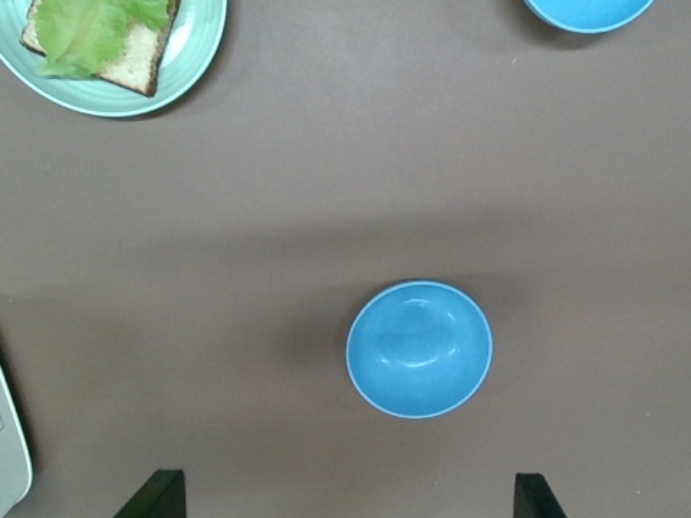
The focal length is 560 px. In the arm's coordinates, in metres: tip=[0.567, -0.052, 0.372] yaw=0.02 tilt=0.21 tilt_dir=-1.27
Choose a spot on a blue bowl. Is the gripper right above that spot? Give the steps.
Blue bowl: at (420, 340)
Spot straight below the gripper: (352, 225)
Gap right in the image ≈ 0.063 m
Gap up in the image ≈ -0.116 m
Image right, in the arm's axes = (cos(yaw), sin(yaw)) = (cos(0.02), sin(0.02)) = (1.000, 0.020)
Image up, in the arm's axes = (-sin(yaw), cos(yaw)) = (-0.020, 1.000)
Move = gap right × image right + gap up × image up = 0.063 × (1.000, 0.020) + (-0.116) × (-0.020, 1.000) = (0.065, -0.115) m
Target = tip + move = (0.567, -0.052) + (0.065, -0.115) = (0.632, -0.167) m
Length of the move = √(0.065² + (-0.115)²) = 0.132 m
Lined up (within 0.02 m)? 0.132 ≥ 0.02, so no
